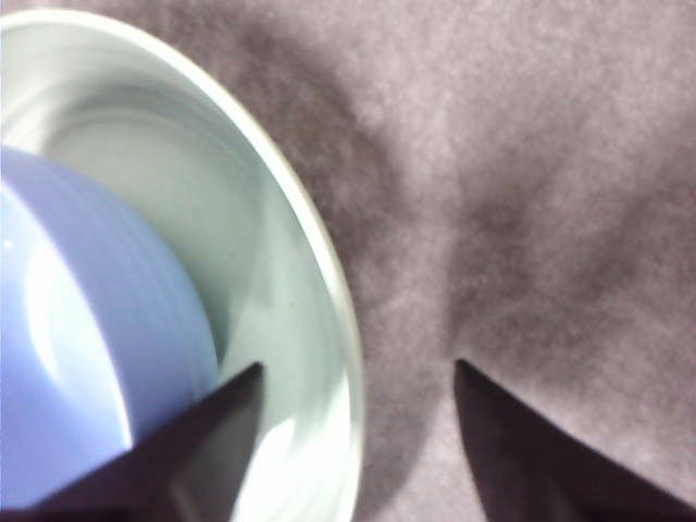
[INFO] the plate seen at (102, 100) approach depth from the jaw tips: 5.6 centimeters
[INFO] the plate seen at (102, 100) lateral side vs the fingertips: left
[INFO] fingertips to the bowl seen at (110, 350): 5.8 centimeters
